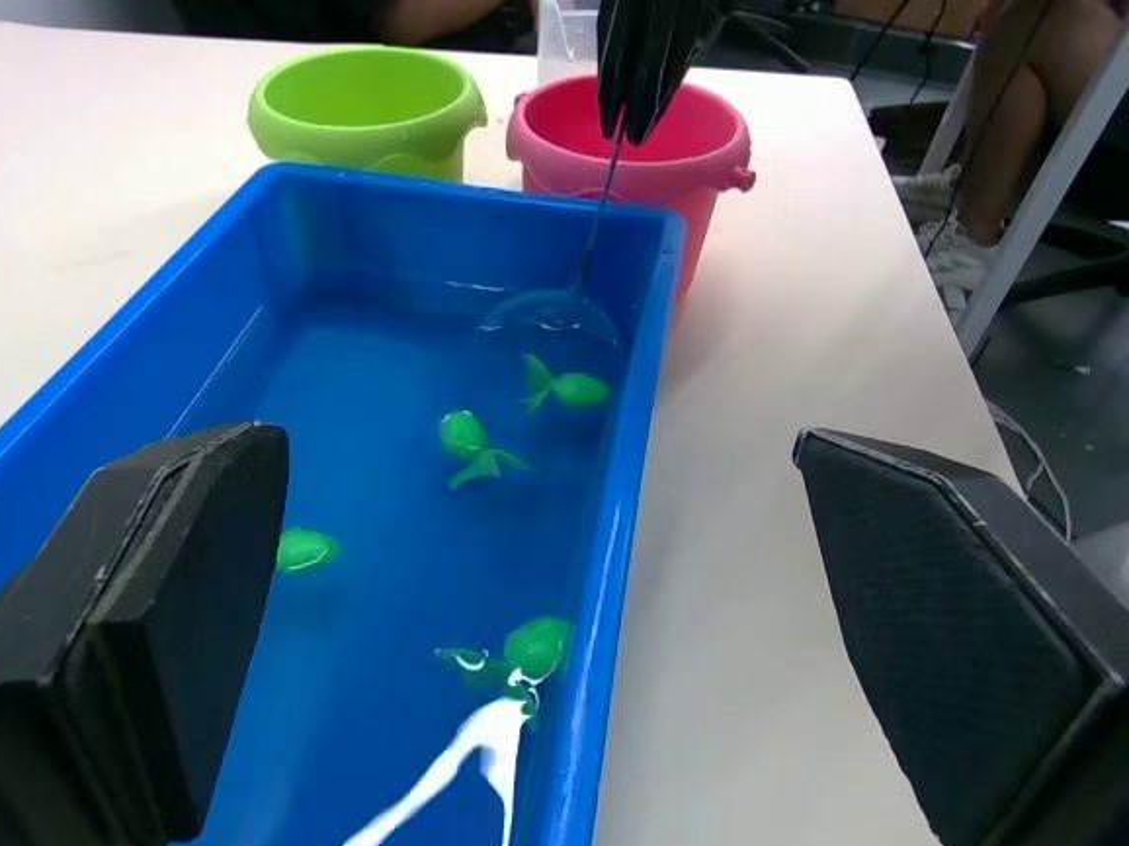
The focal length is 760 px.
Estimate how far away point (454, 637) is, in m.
0.234
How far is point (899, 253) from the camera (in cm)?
43.6
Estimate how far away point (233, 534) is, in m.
0.076
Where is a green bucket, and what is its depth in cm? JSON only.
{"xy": [364, 110], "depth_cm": 41.2}
